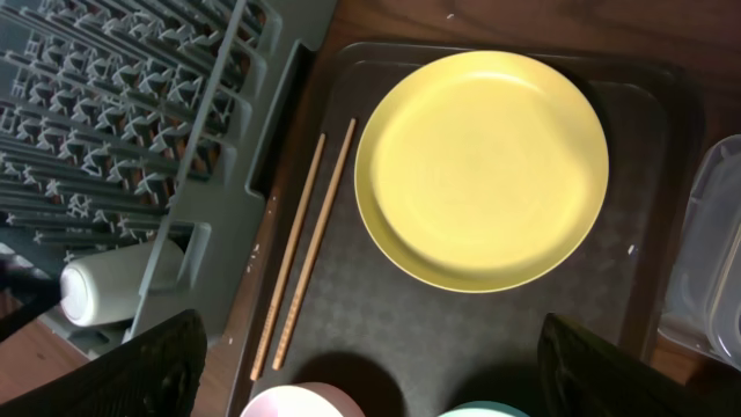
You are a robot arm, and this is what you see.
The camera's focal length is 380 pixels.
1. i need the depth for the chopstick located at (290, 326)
34.4 cm.
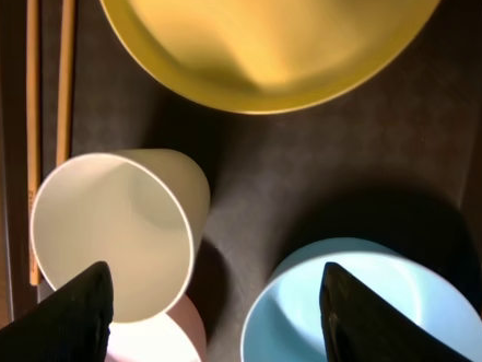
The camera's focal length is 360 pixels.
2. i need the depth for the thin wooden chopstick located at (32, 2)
22.5 cm.
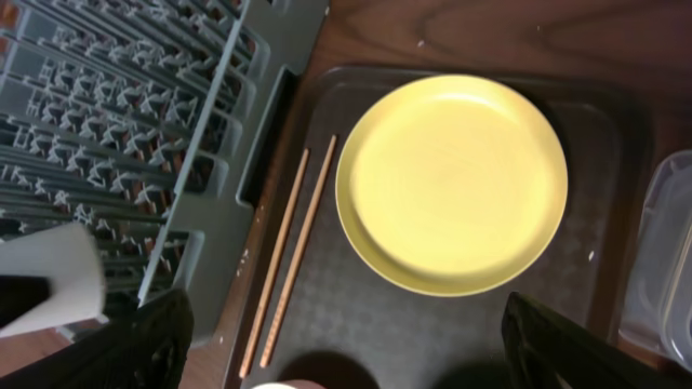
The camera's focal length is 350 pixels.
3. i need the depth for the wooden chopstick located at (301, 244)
35.0 cm.
